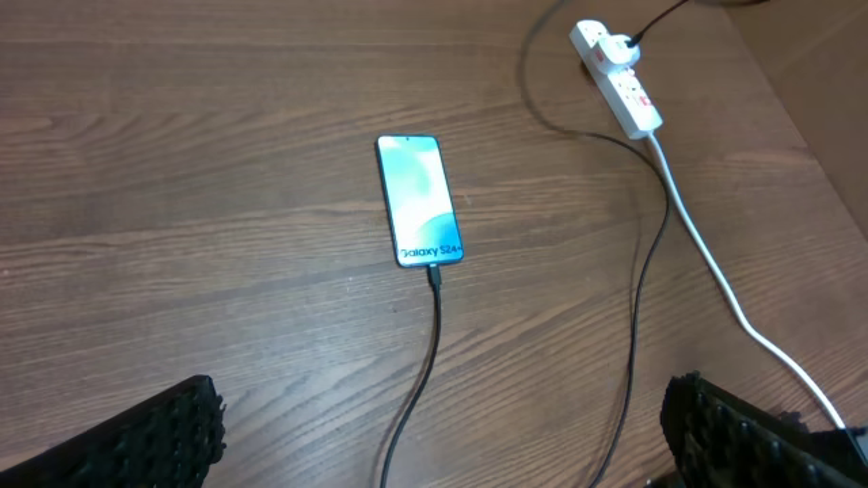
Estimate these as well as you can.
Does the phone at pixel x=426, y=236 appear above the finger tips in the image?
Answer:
Yes
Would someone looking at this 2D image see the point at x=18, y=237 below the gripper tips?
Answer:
No
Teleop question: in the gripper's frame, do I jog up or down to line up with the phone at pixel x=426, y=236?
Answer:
Down
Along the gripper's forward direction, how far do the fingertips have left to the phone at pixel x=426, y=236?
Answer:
Approximately 36.1 cm
